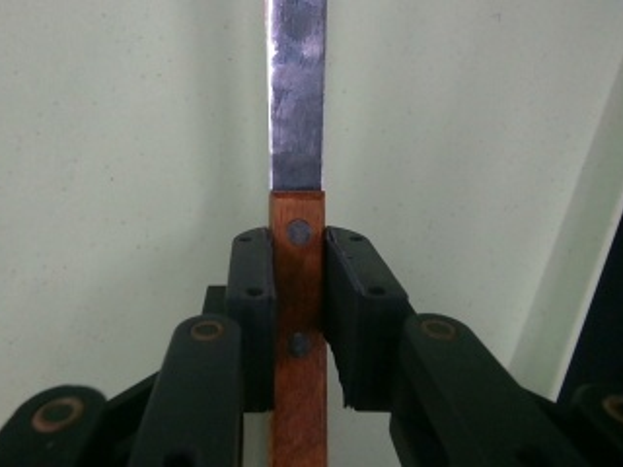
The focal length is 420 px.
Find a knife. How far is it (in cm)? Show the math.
Location: (294, 374)
Edges: (271, 233), (322, 233)
Apparent size = 322 - 271 = 51 px
Real size ~ 1.1 cm
Depth = focal length * real size / apparent size = 420 * 1.1 / 51 = 9.1 cm
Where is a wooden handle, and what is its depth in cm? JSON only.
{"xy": [294, 209], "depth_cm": 9.1}
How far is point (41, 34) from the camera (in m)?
0.12
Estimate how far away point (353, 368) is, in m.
0.07
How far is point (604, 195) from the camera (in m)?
0.15
